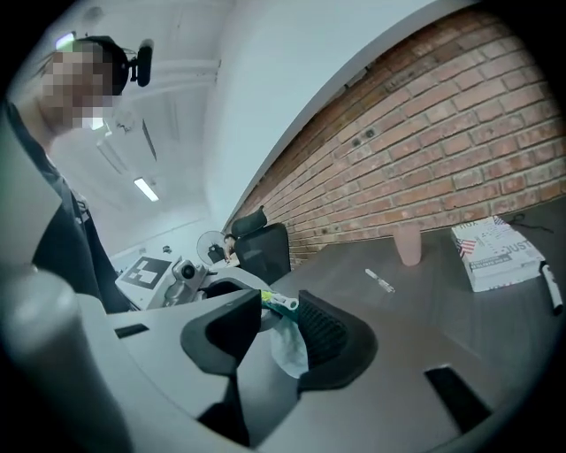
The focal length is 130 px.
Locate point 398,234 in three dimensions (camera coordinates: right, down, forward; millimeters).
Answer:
(339, 28, 314)

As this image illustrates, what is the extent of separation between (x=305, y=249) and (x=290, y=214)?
316 mm

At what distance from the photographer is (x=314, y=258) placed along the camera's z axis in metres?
0.712

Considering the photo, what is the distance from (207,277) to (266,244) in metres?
0.784

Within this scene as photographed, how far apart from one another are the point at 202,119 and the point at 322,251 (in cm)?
278.8

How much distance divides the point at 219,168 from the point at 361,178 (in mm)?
1891

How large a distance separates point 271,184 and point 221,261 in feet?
4.380

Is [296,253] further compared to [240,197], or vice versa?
[240,197]

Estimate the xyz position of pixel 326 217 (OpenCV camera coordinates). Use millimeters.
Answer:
(275, -50, 784)

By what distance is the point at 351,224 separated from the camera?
661 mm

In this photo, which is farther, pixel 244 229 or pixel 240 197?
pixel 240 197

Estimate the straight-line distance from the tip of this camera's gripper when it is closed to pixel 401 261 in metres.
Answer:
0.447

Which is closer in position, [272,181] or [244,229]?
[244,229]

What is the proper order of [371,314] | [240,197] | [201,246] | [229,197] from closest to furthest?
[371,314]
[240,197]
[229,197]
[201,246]

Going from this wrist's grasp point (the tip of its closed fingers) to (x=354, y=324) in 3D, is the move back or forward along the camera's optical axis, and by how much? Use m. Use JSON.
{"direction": "back", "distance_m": 0.051}

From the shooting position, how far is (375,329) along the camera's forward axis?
0.615 ft

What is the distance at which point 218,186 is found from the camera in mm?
2164

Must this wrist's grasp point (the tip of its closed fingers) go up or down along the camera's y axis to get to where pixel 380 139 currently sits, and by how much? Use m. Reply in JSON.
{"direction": "up", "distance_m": 0.394}

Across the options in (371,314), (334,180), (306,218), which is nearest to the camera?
(371,314)

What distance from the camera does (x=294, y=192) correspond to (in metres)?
0.944

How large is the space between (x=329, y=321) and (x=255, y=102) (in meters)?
1.086

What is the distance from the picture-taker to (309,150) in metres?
0.701

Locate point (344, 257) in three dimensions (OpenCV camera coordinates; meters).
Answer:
(0.281, 0.145, 0.554)

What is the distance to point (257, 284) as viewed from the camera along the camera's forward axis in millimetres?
144

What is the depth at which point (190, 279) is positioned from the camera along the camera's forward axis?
14.1 centimetres

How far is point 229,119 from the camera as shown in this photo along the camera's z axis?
104.5 cm

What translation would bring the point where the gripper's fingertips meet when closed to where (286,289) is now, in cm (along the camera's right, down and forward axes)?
(2.9, 20.6, 39.9)
